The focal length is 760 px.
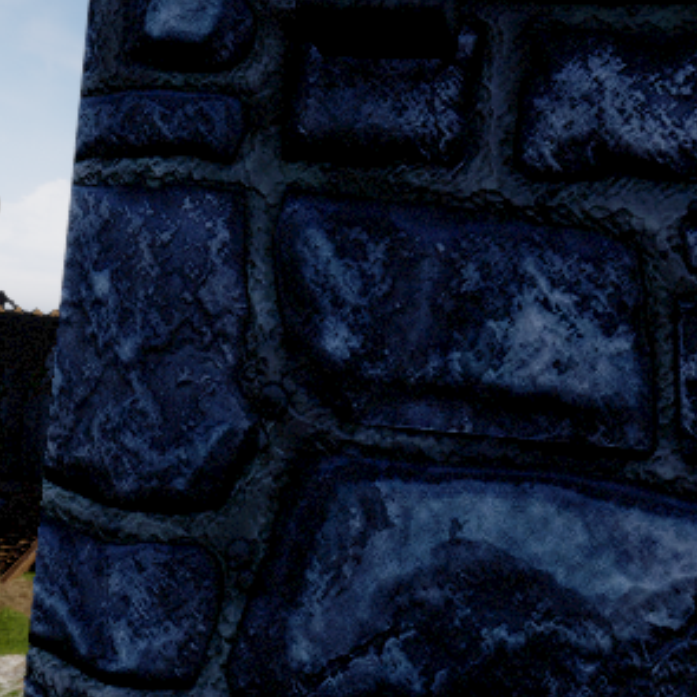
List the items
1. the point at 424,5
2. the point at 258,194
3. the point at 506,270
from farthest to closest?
1. the point at 258,194
2. the point at 506,270
3. the point at 424,5

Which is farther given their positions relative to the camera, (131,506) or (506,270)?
(131,506)

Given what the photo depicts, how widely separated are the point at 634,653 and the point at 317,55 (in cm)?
150

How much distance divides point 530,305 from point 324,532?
26.9 inches

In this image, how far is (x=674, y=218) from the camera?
1535 millimetres

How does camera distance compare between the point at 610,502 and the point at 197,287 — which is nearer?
the point at 610,502

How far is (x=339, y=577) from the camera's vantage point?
1.71 meters

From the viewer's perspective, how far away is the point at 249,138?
1.81m

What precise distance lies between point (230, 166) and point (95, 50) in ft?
1.75

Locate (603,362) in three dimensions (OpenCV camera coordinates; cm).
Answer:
(55, 3, 157)

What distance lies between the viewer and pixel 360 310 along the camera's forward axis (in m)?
1.72

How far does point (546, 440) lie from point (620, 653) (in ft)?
1.56

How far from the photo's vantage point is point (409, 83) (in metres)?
1.71

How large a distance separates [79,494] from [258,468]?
0.49 meters

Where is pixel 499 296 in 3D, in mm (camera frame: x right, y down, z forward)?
(338, -115, 1633)

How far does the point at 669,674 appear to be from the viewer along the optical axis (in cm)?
151

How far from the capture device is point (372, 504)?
1.69 metres

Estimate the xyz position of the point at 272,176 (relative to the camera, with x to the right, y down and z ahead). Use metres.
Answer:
(-0.16, -0.40, 1.79)

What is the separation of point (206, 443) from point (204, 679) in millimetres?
534

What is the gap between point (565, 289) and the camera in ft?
5.23

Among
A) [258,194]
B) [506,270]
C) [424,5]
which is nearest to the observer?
[424,5]

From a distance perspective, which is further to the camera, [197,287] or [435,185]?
[197,287]

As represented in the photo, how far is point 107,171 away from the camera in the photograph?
1.97 metres
